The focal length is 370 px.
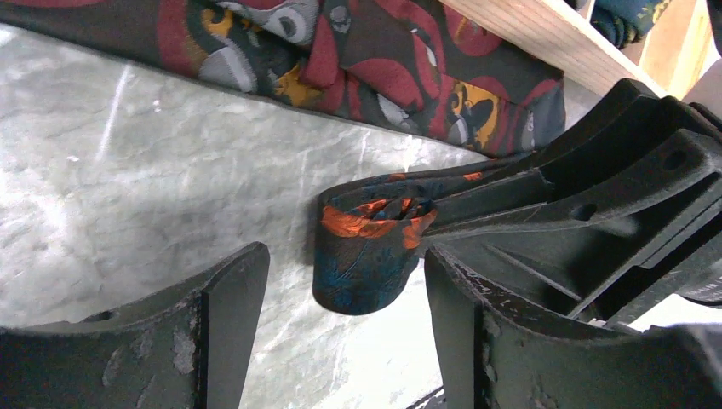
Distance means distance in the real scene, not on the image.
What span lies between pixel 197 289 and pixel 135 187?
0.174 feet

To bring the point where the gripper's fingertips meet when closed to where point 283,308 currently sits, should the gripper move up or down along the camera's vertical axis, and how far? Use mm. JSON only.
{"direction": "down", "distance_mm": 31}

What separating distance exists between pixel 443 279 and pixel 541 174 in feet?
0.340

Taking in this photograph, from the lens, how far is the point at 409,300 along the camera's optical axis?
0.787 feet

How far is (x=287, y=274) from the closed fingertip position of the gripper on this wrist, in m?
0.039

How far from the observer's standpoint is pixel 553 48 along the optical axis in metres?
0.231

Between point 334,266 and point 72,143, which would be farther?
point 334,266

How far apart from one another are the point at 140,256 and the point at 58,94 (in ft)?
0.185

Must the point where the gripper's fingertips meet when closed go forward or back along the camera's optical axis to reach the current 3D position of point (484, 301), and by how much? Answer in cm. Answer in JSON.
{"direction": "back", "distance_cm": 6.2}

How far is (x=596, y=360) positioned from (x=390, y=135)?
158 millimetres

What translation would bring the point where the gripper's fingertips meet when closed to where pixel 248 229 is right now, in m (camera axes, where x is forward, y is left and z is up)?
(0.004, 0.041, 0.008)

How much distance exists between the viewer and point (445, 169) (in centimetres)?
22.0

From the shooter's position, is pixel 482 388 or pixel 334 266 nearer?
pixel 482 388

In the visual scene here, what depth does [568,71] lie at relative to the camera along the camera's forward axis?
0.934 ft

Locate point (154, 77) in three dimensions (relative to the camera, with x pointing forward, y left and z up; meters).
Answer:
(0.119, 0.067, 0.042)

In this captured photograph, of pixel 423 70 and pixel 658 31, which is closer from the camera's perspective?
pixel 423 70

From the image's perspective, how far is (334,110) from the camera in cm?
15.8

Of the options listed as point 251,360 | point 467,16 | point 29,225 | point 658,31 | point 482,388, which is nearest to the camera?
point 482,388

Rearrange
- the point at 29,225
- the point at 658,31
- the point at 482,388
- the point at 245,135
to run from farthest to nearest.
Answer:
1. the point at 658,31
2. the point at 245,135
3. the point at 29,225
4. the point at 482,388

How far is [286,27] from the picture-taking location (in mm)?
127

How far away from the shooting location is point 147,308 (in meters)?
0.081

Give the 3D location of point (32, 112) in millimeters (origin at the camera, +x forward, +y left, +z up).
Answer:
(102, 92, 27)

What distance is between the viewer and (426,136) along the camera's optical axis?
0.670 feet

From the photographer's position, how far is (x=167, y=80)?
4.77 inches

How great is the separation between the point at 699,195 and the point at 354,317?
161 millimetres

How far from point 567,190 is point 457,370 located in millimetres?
127

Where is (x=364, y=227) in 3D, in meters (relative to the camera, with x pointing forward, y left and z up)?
(0.140, -0.002, -0.008)
